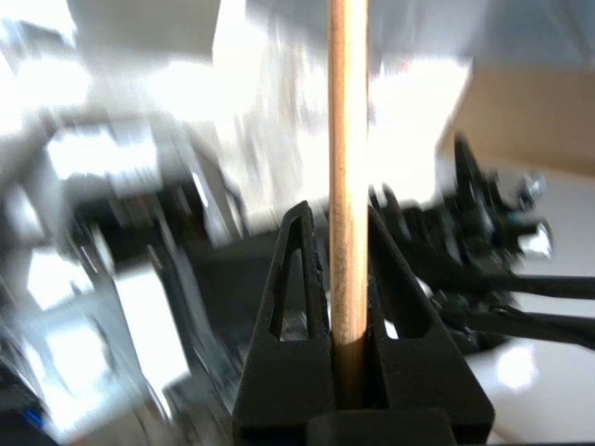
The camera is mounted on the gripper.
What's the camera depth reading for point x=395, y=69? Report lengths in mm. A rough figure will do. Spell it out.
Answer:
One thousand five hundred nine millimetres.
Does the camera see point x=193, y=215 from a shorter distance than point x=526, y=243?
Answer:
No.
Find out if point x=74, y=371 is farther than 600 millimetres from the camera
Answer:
No.
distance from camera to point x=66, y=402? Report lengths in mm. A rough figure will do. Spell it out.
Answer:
Four hundred thirty-four millimetres.
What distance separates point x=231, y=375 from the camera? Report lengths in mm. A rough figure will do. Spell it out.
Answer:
Five hundred sixty millimetres.
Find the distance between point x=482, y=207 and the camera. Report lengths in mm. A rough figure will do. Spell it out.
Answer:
Six hundred eleven millimetres.
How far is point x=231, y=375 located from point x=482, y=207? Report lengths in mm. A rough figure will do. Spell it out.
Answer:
Four hundred forty-six millimetres.
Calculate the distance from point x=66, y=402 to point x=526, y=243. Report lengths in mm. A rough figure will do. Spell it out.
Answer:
Six hundred twenty-one millimetres.
